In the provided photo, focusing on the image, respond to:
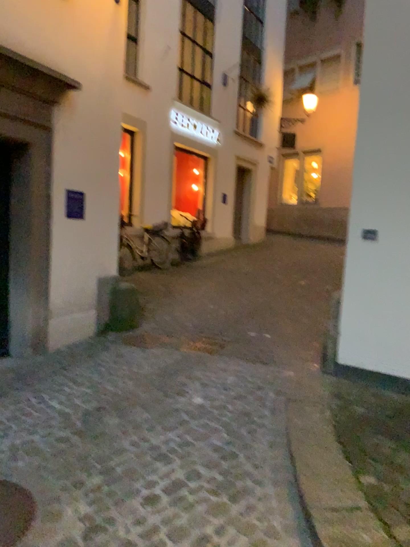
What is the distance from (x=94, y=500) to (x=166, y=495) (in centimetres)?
34

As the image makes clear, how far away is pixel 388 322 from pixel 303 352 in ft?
4.48

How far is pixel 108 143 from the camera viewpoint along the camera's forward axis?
4.86 m

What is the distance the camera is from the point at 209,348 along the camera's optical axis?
16.0ft

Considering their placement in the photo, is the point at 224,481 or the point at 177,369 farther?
the point at 177,369

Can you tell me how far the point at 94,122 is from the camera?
4711mm

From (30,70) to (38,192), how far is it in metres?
1.05

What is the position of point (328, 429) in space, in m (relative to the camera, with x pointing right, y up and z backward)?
(0.75, -0.97, -2.72)

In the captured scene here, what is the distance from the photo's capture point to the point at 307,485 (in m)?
2.21

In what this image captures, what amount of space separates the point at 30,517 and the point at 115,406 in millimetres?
1132

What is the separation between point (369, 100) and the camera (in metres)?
3.41

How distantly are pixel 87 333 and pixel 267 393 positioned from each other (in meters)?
2.23

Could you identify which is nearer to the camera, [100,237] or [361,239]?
[361,239]

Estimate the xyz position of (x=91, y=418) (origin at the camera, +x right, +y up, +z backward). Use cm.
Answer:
(-72, -97, -292)

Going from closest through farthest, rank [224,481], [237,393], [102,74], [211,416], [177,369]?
1. [224,481]
2. [211,416]
3. [237,393]
4. [177,369]
5. [102,74]

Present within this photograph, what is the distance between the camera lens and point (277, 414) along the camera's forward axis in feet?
9.93

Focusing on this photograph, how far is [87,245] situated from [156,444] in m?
2.68

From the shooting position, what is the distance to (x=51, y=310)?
4.42m

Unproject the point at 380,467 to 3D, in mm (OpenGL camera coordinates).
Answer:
(901, -1026, -2318)

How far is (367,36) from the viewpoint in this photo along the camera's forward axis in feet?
11.1

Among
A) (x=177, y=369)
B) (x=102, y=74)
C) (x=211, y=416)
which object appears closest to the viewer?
(x=211, y=416)

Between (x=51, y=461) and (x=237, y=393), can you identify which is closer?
(x=51, y=461)

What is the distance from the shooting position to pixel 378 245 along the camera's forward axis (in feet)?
11.3
